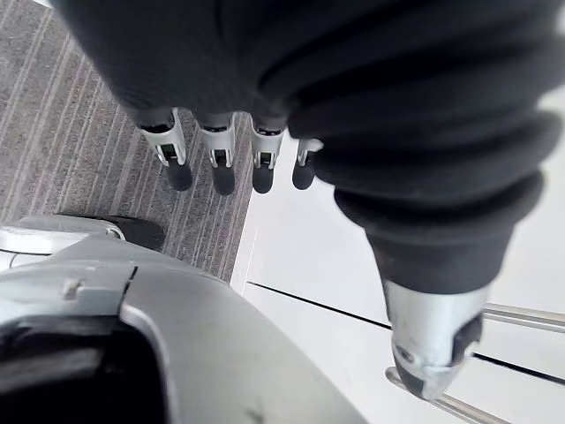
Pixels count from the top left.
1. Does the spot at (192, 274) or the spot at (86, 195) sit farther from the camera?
the spot at (86, 195)
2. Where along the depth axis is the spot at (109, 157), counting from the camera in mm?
494 millimeters
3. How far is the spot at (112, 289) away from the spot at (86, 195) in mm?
490 millimeters
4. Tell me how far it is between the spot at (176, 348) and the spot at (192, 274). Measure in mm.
54 millimeters
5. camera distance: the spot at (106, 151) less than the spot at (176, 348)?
no
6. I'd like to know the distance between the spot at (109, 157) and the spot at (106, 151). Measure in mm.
12 millimeters
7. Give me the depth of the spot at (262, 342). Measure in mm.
60 millimeters
